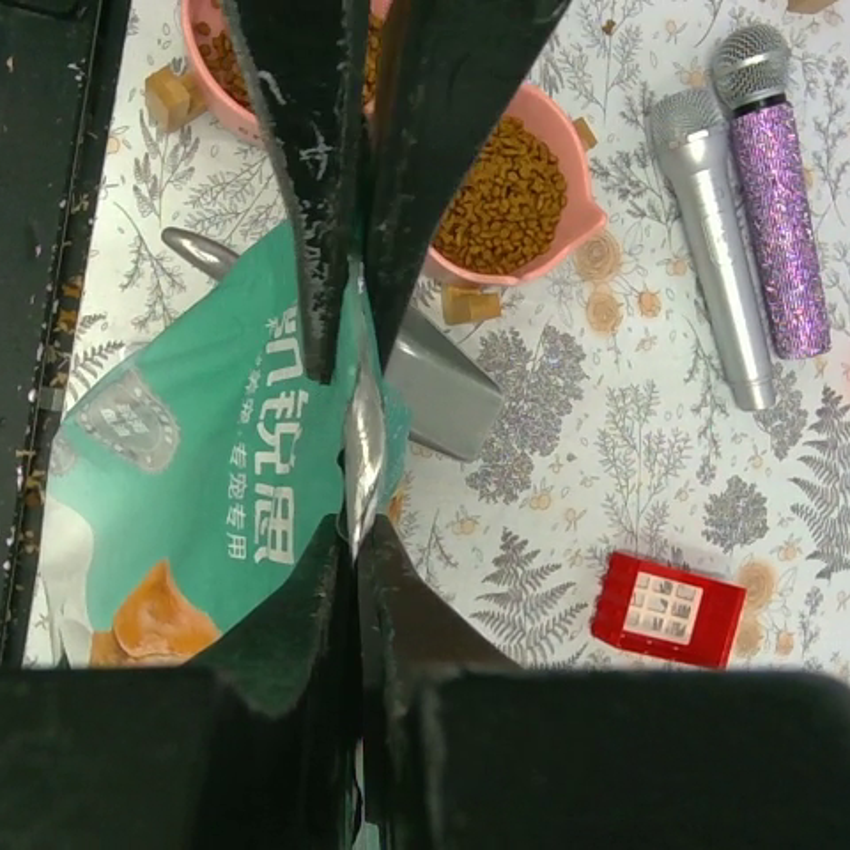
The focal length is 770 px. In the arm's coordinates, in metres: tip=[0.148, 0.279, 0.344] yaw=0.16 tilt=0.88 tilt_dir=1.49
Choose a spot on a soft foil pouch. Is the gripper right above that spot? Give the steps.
Soft foil pouch: at (195, 482)
Where the gripper would land: (212, 450)
Gap right in the picture ≈ -0.026 m
Gap up in the picture ≈ 0.003 m
Picture right, in the arm's axes = (cos(yaw), sin(yaw)) = (cos(0.16), sin(0.16)) = (0.987, 0.159)
Picture up, in the arm's axes = (-sin(yaw), cos(yaw)) = (-0.159, 0.987)
Move = gap right * picture right + gap up * picture up = -0.026 * (0.987, 0.159) + 0.003 * (-0.159, 0.987) = (-0.026, -0.001) m
New position = tip + move = (0.148, 0.279) + (-0.026, -0.001) = (0.122, 0.278) m
Length of the move = sqrt((-0.026)^2 + (-0.001)^2) = 0.026 m
Lined up (within 0.02 m)? 0.026 >= 0.02, so no
